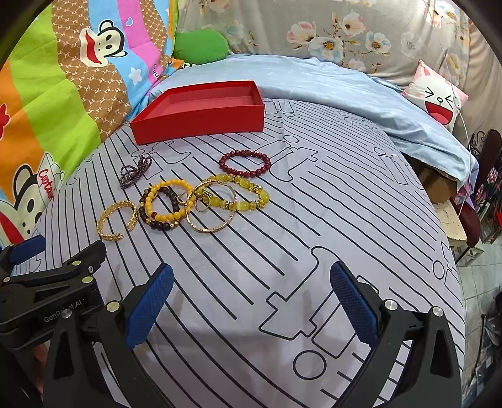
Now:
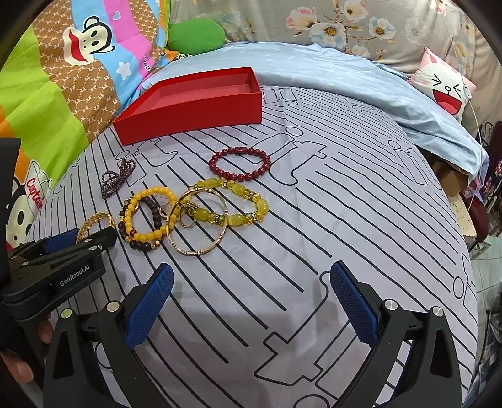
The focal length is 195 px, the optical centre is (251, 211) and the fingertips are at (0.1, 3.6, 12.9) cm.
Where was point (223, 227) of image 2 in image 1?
[232, 212]
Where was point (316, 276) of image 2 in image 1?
[308, 249]
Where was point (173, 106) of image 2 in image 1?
[183, 113]
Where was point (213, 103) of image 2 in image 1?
[220, 112]
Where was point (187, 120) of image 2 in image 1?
[197, 126]
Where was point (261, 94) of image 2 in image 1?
[263, 106]
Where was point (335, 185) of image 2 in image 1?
[324, 182]
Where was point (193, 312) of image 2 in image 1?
[207, 277]
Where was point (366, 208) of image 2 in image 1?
[350, 201]
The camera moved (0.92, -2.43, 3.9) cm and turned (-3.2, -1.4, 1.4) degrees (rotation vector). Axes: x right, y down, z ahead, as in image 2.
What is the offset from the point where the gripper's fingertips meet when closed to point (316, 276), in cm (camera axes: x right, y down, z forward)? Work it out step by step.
Same point in image 1: (308, 249)
Lens distortion: too large to triangulate
Depth by eye ≈ 13.6 cm
Right of the camera ≈ 4.9 cm
Down from the camera ≈ 4.9 cm
Offset = (right, down, depth) - fingertips = (4.9, 4.9, 13.6) - (0.1, 3.6, 12.9) = (4.8, 1.3, 0.7) cm
If I closed now, would that point be between the fingertips? maybe
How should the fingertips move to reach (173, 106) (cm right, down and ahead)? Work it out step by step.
Same point in image 1: (183, 113)
Lens distortion: too large to triangulate
Depth by eye ≈ 22.9 cm
Right of the camera ≈ -11.0 cm
Down from the camera ≈ -14.7 cm
Offset = (right, down, depth) - fingertips = (-11.0, -14.7, 22.9) - (0.1, 3.6, 12.9) = (-11.1, -18.3, 10.0) cm
If I closed now, would that point be between the fingertips? no
